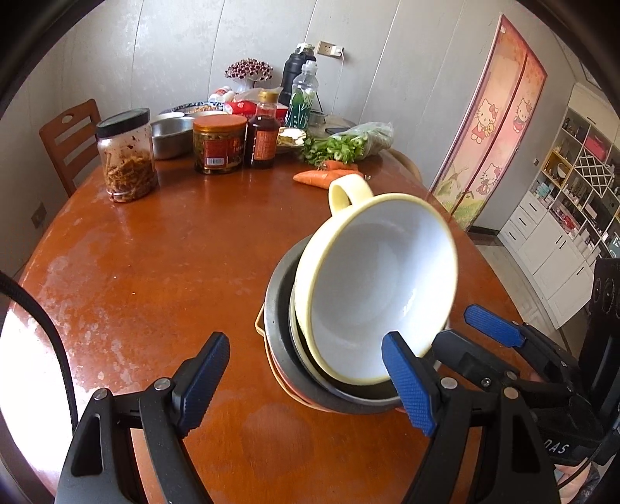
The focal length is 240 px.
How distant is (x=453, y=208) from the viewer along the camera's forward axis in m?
1.773

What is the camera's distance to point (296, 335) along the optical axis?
137mm

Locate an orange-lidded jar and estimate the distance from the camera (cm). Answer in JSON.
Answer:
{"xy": [220, 143], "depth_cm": 34.4}

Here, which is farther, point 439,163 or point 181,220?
point 439,163

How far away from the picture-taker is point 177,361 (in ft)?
0.571

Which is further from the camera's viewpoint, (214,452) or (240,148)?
(240,148)

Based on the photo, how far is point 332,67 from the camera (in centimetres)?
82.0

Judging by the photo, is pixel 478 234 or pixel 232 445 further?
pixel 478 234

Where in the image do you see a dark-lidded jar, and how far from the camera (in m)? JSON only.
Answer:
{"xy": [125, 154], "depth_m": 0.240}

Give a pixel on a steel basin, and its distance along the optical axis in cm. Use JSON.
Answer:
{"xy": [170, 135], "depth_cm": 34.5}

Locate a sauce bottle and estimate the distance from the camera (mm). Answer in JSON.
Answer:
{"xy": [265, 135], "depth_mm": 370}

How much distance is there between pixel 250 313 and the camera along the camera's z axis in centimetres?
22.3

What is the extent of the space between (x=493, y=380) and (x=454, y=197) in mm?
2085

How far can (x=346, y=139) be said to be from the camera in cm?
43.7

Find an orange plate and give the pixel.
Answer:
(273, 363)

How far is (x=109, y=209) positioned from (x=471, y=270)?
2.076ft

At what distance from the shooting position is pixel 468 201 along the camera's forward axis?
1.739 meters

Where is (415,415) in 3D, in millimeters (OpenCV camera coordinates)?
(40, 53, 70)

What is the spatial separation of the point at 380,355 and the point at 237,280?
0.164 metres

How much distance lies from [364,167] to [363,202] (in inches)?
19.81

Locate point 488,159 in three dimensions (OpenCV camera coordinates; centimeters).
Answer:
(150.7, -92.4, 138.7)

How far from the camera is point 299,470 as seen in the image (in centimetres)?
13.6

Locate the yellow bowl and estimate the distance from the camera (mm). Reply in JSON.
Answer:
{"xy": [376, 294], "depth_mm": 160}
